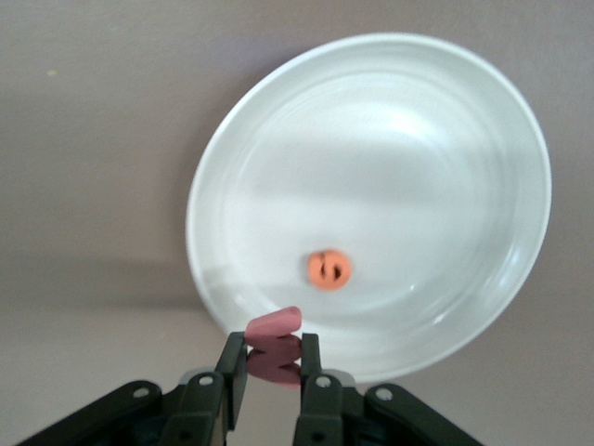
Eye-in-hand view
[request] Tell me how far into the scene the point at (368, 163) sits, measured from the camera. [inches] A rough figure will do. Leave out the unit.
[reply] 8
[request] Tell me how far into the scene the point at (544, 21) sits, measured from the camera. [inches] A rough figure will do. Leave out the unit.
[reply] 7
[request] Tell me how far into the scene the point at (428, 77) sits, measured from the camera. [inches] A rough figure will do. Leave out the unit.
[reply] 7
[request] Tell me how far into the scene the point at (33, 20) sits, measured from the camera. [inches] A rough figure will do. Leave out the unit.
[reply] 6
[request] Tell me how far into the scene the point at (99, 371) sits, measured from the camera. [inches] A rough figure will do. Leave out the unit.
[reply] 9
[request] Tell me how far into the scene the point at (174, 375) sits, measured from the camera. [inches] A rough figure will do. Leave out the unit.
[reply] 10
